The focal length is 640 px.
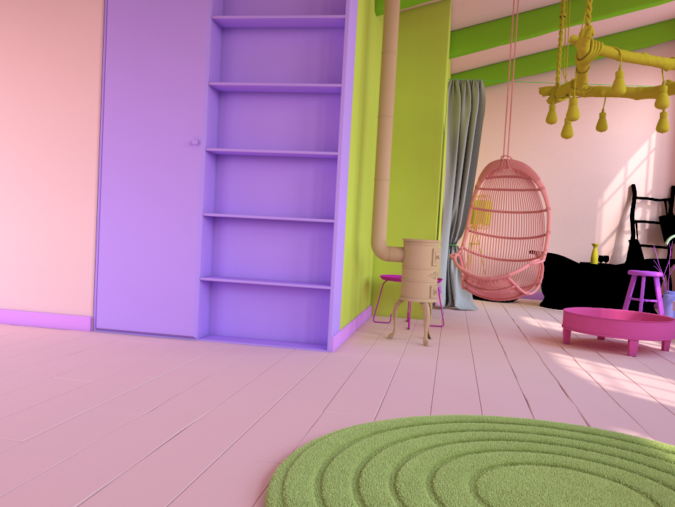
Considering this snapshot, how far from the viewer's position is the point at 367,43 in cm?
533

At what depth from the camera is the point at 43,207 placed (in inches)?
193

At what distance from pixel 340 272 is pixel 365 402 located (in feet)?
5.21

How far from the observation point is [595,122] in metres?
9.33

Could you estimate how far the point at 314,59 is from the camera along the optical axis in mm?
4736

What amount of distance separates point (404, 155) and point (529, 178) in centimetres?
129

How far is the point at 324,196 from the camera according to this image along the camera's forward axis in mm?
4751

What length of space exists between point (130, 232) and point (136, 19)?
155 cm

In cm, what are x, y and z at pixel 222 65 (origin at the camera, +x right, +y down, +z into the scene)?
(-86, -142, 486)

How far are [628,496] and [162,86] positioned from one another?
13.0 feet

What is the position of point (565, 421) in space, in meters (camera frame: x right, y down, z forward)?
(1.11, 0.82, 3.12)

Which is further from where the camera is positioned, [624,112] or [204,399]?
[624,112]

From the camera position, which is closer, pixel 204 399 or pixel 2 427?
pixel 2 427

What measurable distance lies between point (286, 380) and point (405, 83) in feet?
12.9

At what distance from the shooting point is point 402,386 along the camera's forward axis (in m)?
3.66

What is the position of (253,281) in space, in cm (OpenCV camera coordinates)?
(-61, 20, 462)

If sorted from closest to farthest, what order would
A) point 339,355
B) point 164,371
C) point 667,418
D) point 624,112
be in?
1. point 667,418
2. point 164,371
3. point 339,355
4. point 624,112

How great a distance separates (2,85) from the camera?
16.2 feet

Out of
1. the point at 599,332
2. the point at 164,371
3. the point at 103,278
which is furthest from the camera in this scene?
the point at 599,332

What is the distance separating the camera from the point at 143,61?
15.4ft

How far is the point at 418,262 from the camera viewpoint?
16.6 feet

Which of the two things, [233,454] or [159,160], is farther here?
[159,160]

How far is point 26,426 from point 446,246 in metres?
5.78
